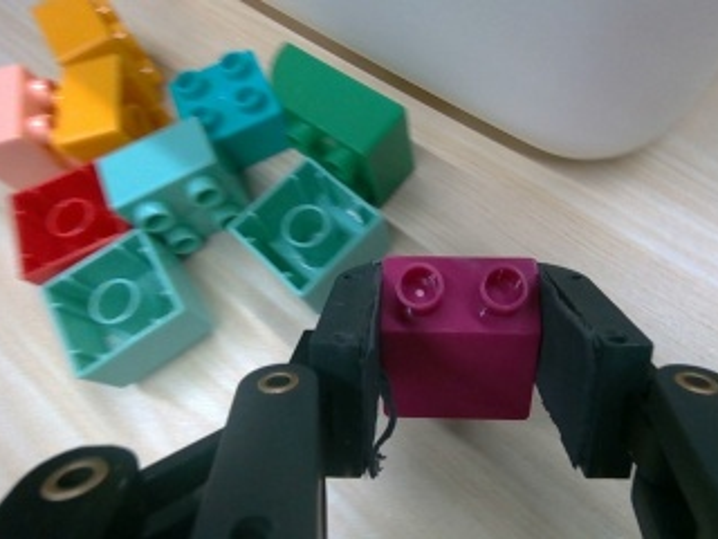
> Were the photo printed and hung upside down on a wall, which of the magenta brick @ (458, 302) or the green brick @ (346, 129) would be seen nearer the floor?
The green brick
> Could the gripper sweep through the whole right half of the photo and hit the teal brick @ (126, 304)?
No
> Looking at this photo, which side of the teal brick @ (126, 304) holds the green brick @ (346, 129), left or right?
Right
> A rangefinder aimed at the teal brick @ (126, 304) accidentally measured the magenta brick @ (458, 302) instead. Is the resulting reading for the teal brick @ (126, 304) too low or too high?
Too low
> Seen from the camera, in which direction would pushing the green brick @ (346, 129) sideways never bring it nearer to the magenta brick @ (458, 302): left or right?
Left
> Which would a lidar pulse from the camera bounce back from later: the magenta brick @ (458, 302) or the teal brick @ (126, 304)?
The teal brick
